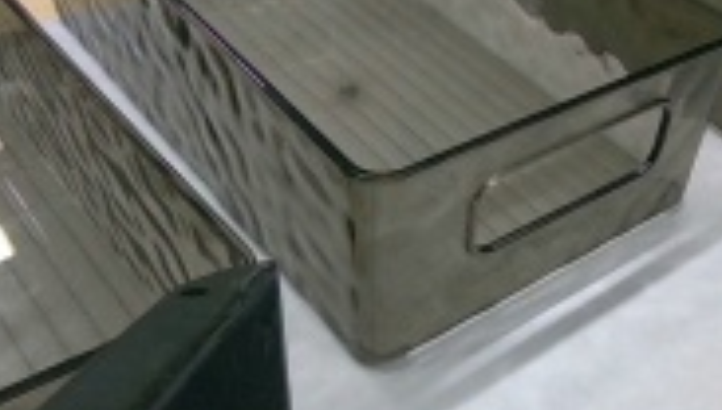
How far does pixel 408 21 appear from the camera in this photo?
419 mm

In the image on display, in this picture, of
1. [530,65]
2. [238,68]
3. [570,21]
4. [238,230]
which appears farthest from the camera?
[530,65]

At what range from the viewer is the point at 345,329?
265 millimetres

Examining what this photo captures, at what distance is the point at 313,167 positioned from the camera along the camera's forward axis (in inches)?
9.30

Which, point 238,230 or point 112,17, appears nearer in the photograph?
point 238,230

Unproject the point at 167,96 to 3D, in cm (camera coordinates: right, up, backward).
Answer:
(-6.6, 3.8, -32.6)

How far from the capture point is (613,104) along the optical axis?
250 millimetres

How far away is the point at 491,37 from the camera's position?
1.303 ft

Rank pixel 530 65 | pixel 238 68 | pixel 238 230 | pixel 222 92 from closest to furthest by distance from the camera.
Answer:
pixel 238 68 < pixel 222 92 < pixel 238 230 < pixel 530 65

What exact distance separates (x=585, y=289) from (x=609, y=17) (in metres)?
0.111

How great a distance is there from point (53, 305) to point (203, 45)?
0.092 metres

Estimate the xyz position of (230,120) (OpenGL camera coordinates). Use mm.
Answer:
(-38, 26, -281)

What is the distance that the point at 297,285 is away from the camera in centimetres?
28.5

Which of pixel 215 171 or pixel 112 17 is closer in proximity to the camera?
pixel 215 171

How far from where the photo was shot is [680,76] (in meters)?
0.263

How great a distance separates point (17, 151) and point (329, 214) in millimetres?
152

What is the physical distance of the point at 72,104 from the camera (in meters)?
0.265

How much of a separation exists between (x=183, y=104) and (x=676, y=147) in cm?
17.2

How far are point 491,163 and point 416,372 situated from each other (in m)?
0.072

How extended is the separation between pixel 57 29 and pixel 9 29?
126 mm

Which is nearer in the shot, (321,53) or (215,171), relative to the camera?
(215,171)

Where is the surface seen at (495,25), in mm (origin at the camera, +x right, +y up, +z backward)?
(62, 82, -392)

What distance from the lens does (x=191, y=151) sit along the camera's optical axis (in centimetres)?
32.6
